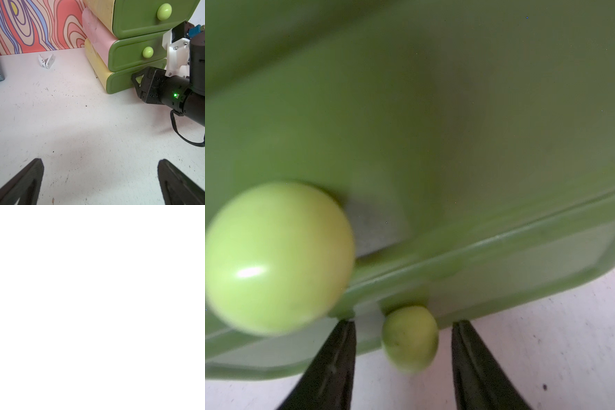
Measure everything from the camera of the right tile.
tool tip to the bottom knob at pixel <410, 340> ... 0.6 centimetres.
